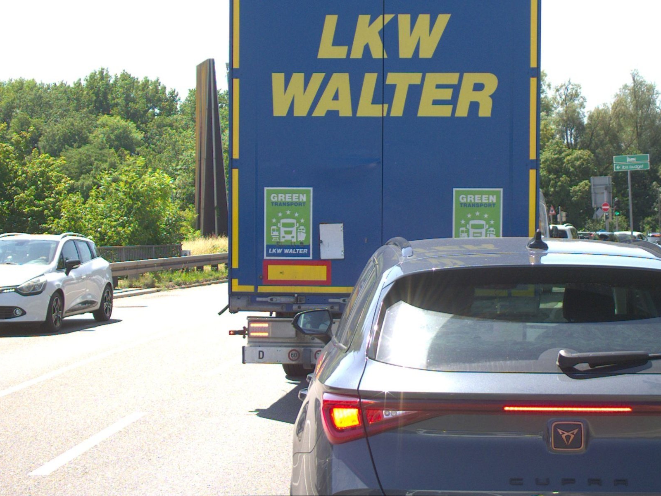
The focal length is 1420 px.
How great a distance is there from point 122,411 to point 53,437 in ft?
4.68

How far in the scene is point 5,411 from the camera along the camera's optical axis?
1172cm

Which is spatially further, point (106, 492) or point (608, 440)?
point (106, 492)

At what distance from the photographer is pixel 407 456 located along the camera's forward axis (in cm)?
420

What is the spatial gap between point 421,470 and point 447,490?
12 cm

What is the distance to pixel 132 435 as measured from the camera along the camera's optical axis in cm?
1036

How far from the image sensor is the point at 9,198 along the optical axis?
46437mm

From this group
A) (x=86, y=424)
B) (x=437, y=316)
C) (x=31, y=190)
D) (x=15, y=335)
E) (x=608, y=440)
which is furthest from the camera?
(x=31, y=190)

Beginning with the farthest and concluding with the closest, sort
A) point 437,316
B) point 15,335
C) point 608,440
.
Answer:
point 15,335 → point 437,316 → point 608,440

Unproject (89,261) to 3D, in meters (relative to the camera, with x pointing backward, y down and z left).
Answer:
(-21.85, 0.21, 3.72)

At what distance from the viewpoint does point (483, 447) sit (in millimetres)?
4186

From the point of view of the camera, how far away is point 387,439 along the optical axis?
4.32 m

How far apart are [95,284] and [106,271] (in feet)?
2.32

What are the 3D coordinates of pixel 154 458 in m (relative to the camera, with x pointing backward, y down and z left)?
(-9.33, 1.38, 1.16)

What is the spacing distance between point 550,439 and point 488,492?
240 mm

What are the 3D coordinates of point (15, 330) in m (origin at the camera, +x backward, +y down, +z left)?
(-20.92, 1.21, 4.65)

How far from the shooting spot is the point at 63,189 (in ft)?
155

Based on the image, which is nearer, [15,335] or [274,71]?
[274,71]

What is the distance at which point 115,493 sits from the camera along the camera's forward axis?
804cm

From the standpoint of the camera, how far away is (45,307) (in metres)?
20.7

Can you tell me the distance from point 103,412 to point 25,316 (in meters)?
9.35

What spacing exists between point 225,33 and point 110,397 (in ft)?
11.5

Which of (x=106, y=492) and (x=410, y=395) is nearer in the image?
(x=410, y=395)
